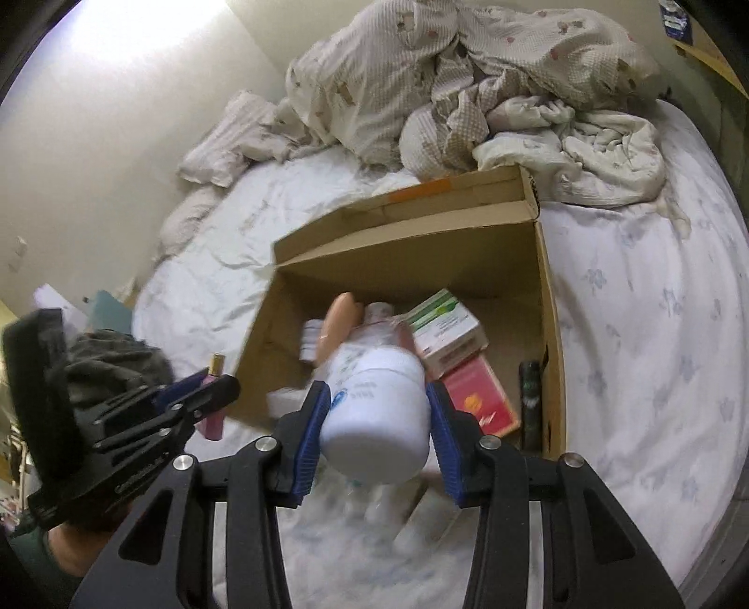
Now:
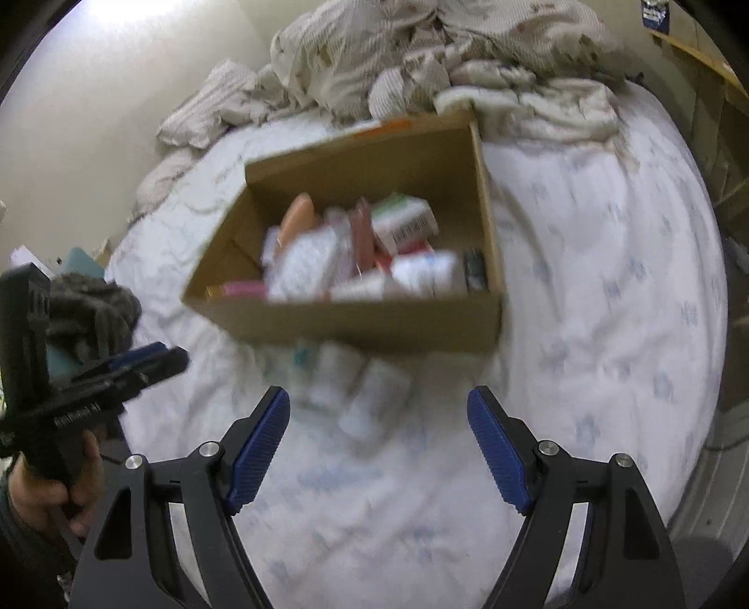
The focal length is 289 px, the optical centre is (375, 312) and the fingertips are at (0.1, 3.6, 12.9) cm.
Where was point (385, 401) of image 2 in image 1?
[440, 526]
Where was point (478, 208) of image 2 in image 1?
[539, 306]
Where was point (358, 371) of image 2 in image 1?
[413, 499]
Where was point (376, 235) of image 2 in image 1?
[422, 356]
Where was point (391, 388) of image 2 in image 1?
[445, 516]
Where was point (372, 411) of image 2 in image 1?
[426, 533]
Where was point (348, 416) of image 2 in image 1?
[401, 535]
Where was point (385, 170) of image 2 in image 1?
[434, 264]
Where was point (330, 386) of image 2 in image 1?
[385, 510]
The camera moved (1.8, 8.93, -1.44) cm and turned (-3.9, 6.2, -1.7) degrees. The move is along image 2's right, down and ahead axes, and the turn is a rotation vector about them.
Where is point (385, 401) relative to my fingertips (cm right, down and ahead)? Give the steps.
Same point in image 1: (440, 526)
Lens distortion: too large to triangulate
Depth ≈ 20.1 cm
Right of the camera ≈ 0.7 cm
Down from the camera ≈ 6.4 cm
From the fingertips = (right, down, depth) − fingertips = (0.7, 6.4, 20.1) − (0.1, 3.6, 12.9) = (0.6, 2.8, 7.2) cm
Between the fingers? no
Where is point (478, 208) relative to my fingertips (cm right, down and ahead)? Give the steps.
Same point in image 1: (539, 306)
Lens distortion: too large to triangulate
Depth ≈ 29.2 cm
Right of the camera ≈ 11.4 cm
Down from the camera ≈ -11.5 cm
From the fingertips = (right, down, depth) − fingertips = (11.4, -11.5, 29.2) − (0.1, 3.6, 12.9) = (11.3, -15.1, 16.3) cm
Between the fingers? no
